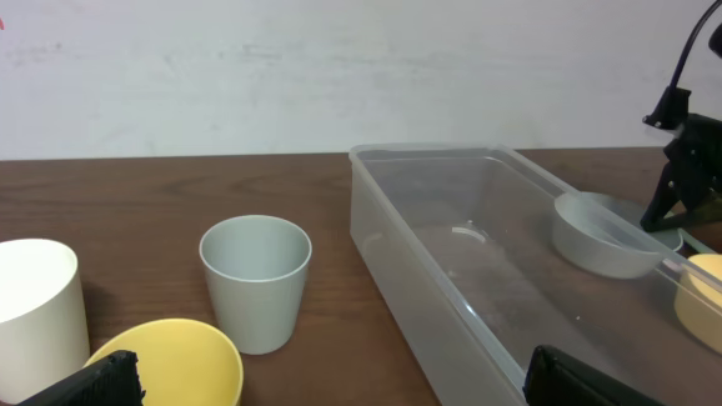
From the camera's view, is it untrue that the white cup near x=6, y=330 is not to the right of the yellow cup near x=190, y=370?
a) yes
b) no
b) no
After a vertical cut through the gripper's center, which piece, right or left, should I keep to hold on to the white cup near x=6, y=330?
a) left
b) right
a) left
Which direction, left or right, do you sweep the yellow cup near x=190, y=370 to get it closer to the gripper, as the camera sees it?
a) left
b) right
b) right
Of right or left, which half of the picture contains the part of the container near x=487, y=295?
a) right
b) left
a) right
Turning the photo upside down by flipping it top to bottom, on which side would the container near x=487, y=295 appear, right or left?
a) right
b) left
a) right
